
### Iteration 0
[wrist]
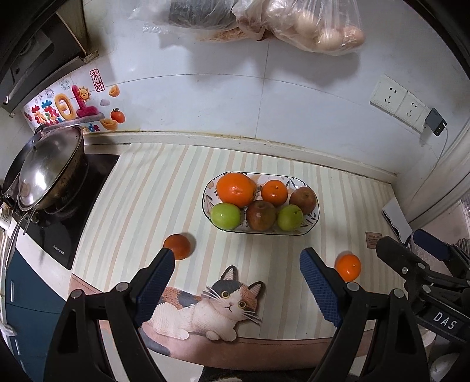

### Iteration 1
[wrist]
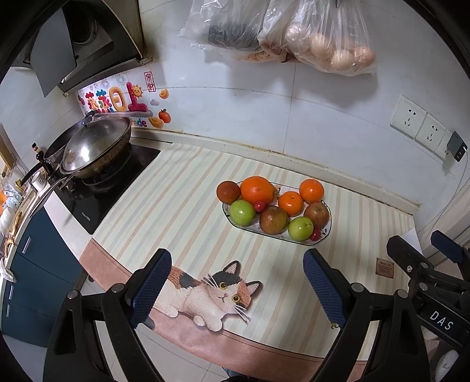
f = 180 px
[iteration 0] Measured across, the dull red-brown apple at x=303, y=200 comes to 61 millimetres.
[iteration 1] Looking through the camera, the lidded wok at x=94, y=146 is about 409 millimetres away.
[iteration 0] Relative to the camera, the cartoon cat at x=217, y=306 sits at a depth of 309 millimetres.
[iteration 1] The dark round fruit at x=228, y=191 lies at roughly 404 millimetres from the camera.
